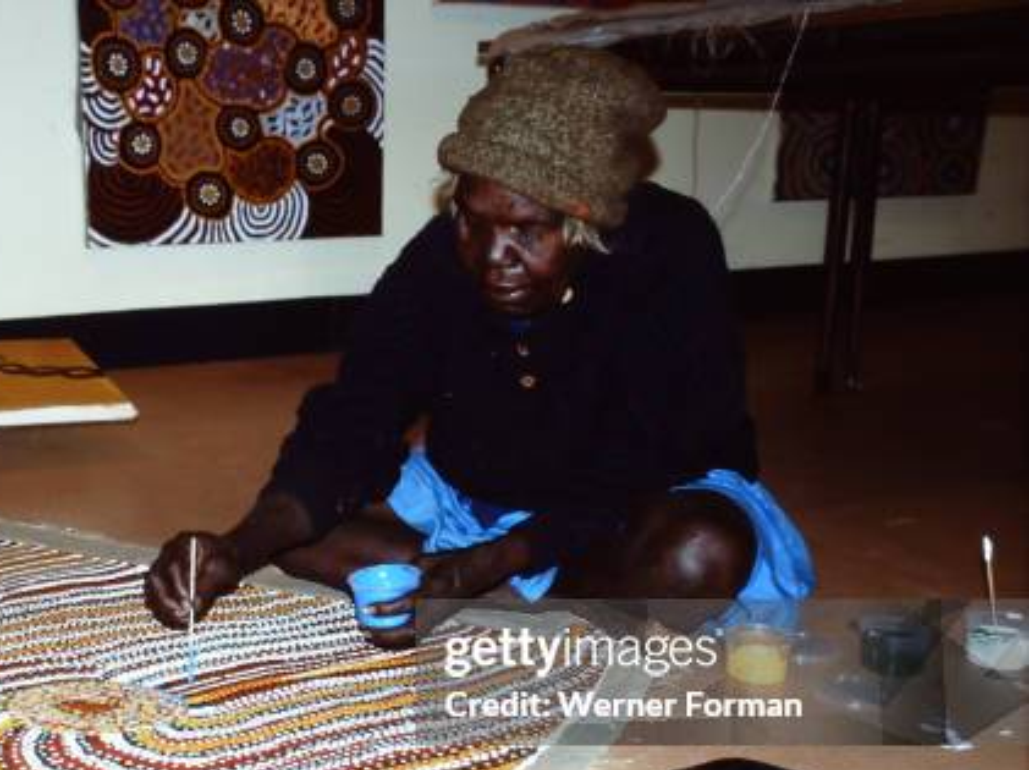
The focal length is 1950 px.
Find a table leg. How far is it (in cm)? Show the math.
Position in the image: (861, 233)
Opposite edges: (851, 389), (873, 99)
Size in pixels = sqrt((873 - 851)^2 + (389 - 99)^2) = 291 px
Actual size: about 54.0 cm
Distance = focal length * actual size / size in pixels = 1950 * 54.0 / 291 = 361.9 cm
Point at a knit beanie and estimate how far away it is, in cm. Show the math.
Position in the image: (560, 130)
Opposite edges: (443, 140), (663, 118)
Size in pixels = sqrt((663 - 443)^2 + (140 - 118)^2) = 221 px
Actual size: about 23.5 cm
Distance = focal length * actual size / size in pixels = 1950 * 23.5 / 221 = 207.4 cm
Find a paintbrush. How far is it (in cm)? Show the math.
Position in the image: (191, 609)
Opposite edges: (191, 685), (194, 539)
Size in pixels = sqrt((194 - 191)^2 + (685 - 539)^2) = 146 px
Actual size: about 16.2 cm
Distance = focal length * actual size / size in pixels = 1950 * 16.2 / 146 = 216.4 cm
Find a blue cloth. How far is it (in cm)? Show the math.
Position in the image: (490, 524)
Opposite edges: (387, 499), (807, 558)
Size in pixels = sqrt((807 - 387)^2 + (558 - 499)^2) = 424 px
Actual size: about 50.2 cm
Distance = focal length * actual size / size in pixels = 1950 * 50.2 / 424 = 230.9 cm
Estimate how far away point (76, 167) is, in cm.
400.0
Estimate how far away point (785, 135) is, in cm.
488.1
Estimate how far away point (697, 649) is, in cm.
230.5
